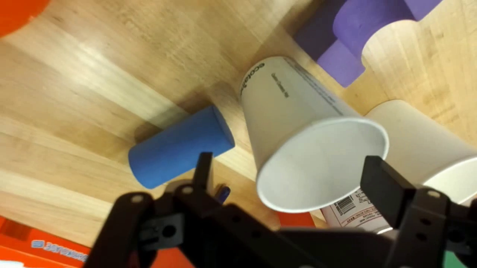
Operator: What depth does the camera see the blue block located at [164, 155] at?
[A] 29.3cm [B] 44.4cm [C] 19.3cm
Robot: C
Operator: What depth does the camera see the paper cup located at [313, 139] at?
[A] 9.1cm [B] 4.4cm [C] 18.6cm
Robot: C
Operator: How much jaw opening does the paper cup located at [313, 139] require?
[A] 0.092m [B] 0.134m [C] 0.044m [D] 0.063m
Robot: A
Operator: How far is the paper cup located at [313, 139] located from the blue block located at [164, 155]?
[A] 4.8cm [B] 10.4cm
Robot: B
